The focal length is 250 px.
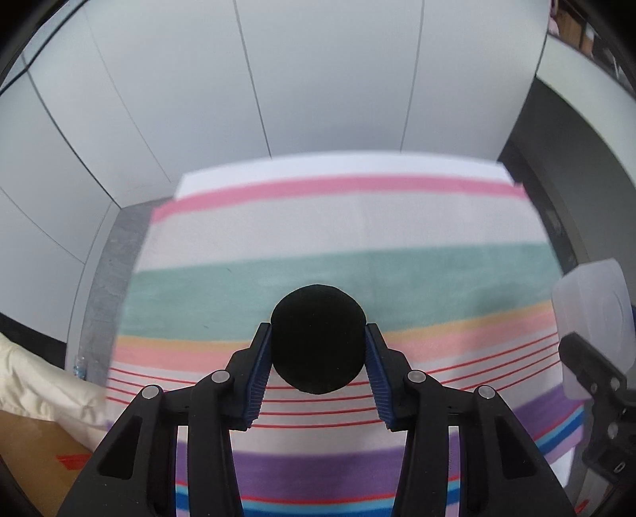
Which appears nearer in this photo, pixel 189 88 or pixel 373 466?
pixel 373 466

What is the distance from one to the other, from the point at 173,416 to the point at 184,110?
84.9 centimetres

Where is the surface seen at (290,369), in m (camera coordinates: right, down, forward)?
(-0.013, 0.051, 0.117)

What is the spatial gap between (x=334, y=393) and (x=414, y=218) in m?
0.204

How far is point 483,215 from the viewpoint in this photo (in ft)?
0.850

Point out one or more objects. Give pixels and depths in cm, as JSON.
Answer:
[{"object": "striped cloth", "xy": [338, 235], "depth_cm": 25.5}, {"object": "black ball", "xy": [318, 338], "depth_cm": 11.9}]

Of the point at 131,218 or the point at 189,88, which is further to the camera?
the point at 131,218

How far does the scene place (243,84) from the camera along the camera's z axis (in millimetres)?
532

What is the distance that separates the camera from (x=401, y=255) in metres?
0.241

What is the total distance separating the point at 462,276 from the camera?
0.741 feet

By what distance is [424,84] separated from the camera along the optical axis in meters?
0.507

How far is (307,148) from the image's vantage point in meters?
0.766

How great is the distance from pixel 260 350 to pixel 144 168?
1.061 m

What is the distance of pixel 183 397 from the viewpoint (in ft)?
0.233

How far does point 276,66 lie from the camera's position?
1.601ft

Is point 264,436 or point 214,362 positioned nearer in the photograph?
point 264,436

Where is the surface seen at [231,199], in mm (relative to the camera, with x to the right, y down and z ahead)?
(-108, -90, 290)

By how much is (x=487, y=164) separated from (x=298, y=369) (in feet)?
1.353
